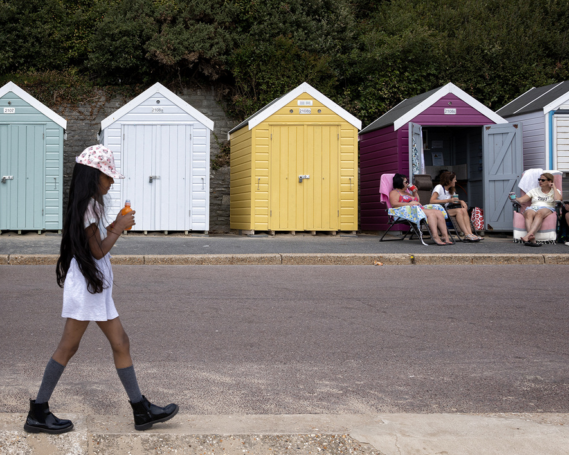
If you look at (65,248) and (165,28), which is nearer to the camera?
(65,248)

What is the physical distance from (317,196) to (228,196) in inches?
195

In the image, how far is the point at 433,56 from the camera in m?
20.4

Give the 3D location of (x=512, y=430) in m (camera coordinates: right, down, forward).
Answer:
(1.18, 1.05, 3.68)

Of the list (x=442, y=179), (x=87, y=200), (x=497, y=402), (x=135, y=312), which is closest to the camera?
(x=87, y=200)

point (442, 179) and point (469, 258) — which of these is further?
point (442, 179)

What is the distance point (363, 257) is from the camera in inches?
449

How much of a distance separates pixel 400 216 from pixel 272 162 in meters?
3.01

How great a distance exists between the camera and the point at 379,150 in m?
15.9

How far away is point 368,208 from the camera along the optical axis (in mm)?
16537

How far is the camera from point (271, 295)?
26.8 feet

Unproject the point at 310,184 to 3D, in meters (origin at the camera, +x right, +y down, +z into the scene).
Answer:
(0.56, -0.93, 14.75)

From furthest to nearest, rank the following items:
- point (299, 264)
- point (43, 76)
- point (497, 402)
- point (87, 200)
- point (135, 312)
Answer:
point (43, 76) > point (299, 264) > point (135, 312) > point (497, 402) > point (87, 200)

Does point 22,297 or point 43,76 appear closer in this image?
point 22,297

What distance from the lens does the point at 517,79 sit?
68.2 ft

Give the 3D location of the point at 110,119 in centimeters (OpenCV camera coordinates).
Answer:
(-369, -230, 1438)

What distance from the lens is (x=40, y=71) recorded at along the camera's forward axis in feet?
66.3

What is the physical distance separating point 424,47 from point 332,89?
2912 mm

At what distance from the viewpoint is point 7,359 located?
17.1 feet

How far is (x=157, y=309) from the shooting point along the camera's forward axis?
7236 millimetres

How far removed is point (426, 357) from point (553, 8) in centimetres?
1981

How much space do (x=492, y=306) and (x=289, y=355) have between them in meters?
3.08

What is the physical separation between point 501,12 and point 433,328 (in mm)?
18439
